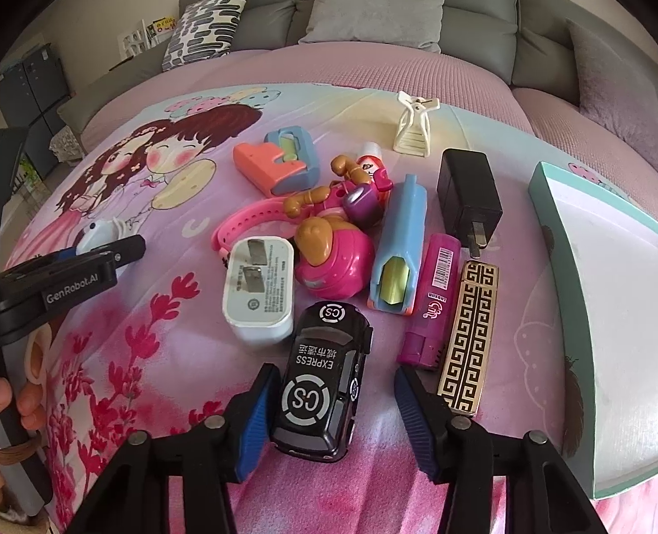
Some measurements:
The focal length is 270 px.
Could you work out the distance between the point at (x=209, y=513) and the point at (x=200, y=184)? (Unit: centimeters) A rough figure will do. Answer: 23 centimetres
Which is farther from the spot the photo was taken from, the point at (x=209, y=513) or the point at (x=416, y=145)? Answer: The point at (x=416, y=145)
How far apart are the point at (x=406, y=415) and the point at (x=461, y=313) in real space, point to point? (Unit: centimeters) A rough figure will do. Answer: 6 centimetres
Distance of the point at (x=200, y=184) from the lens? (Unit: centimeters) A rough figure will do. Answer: 21 centimetres
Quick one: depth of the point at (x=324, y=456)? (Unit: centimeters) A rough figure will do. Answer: 8 centimetres
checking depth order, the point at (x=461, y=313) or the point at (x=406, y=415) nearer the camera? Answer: The point at (x=406, y=415)
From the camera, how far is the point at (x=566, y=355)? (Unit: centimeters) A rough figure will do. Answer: 10 centimetres
